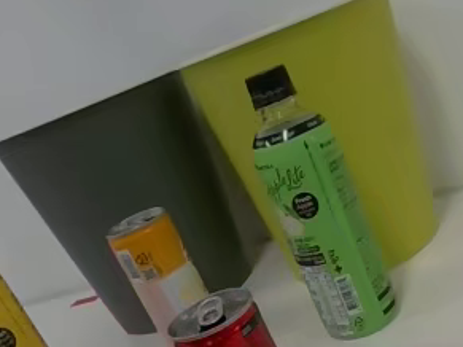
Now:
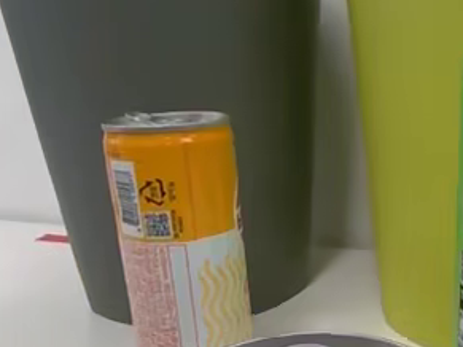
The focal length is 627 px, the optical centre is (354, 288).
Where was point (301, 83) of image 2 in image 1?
[199, 160]
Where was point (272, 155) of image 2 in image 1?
[197, 208]
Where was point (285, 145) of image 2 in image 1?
[203, 199]
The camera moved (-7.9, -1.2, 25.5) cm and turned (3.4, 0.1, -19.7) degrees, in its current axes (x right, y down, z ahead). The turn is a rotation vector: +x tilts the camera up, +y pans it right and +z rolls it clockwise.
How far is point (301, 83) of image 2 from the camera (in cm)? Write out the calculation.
Same point in image 1: (199, 160)
Lens distortion: small
With the camera's turn undone = (199, 160) rotated by (-3.4, -0.1, 19.7) degrees = (245, 153)
Shift in y = 153 - 83 = 70 px
Pixels from centre = 153 - 288 = -135 px
Depth = (focal length * move down - pixels from centre * move ahead) / shift = (627 * (-1.2) - (-135) * 25.5) / 70 = (-752.4 - (-3442.5)) / 70 = 2690.1 / 70 = 38.4 cm
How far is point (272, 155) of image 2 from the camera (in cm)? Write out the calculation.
Same point in image 1: (197, 208)
Lens distortion: small
With the camera's turn undone = (197, 208) rotated by (-3.4, -0.1, 19.7) degrees = (227, 197)
Shift in x = 227 - 272 = -45 px
Pixels from centre = 227 - 354 = -127 px
Depth = (focal length * move right - pixels from centre * move ahead) / shift = (627 * (-7.9) - (-127) * 25.5) / (-45) = (-4953.3 - (-3238.5)) / (-45) = -1714.8 / (-45) = 38.1 cm
